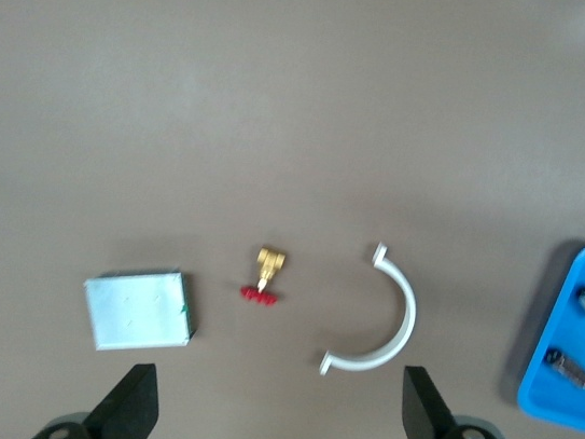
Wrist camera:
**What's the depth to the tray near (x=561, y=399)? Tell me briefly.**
Close to 59.2 cm.

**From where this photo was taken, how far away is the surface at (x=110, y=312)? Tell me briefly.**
Somewhere near 56.8 cm.

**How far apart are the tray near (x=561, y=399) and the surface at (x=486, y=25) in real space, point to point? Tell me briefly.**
Somewhere around 53.8 cm.

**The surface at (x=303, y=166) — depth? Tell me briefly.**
Roughly 56.2 cm.

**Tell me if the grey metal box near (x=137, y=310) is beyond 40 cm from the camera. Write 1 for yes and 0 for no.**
1

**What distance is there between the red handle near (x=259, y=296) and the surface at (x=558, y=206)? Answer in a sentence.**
It's about 42.3 cm.

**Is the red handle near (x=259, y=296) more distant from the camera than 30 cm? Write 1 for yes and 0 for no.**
1

